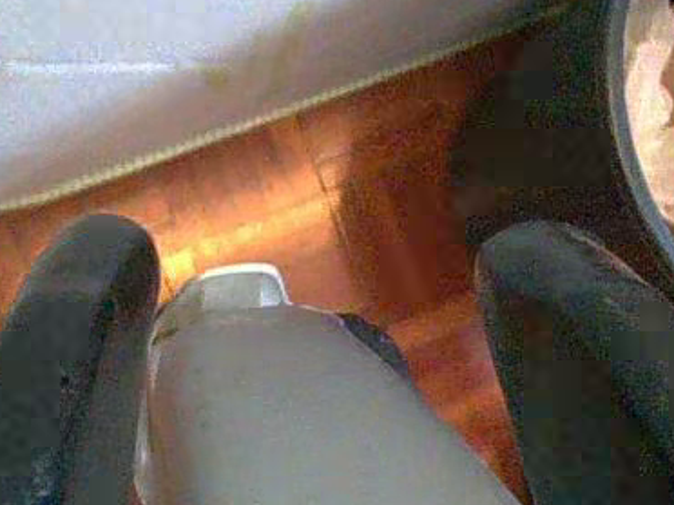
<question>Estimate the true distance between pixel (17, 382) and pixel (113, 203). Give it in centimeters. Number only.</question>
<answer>51.6</answer>
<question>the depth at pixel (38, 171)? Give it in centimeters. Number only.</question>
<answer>44.7</answer>
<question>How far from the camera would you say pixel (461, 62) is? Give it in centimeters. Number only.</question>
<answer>63.0</answer>
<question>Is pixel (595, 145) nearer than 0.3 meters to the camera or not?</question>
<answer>no</answer>
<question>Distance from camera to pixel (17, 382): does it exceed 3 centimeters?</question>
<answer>yes</answer>
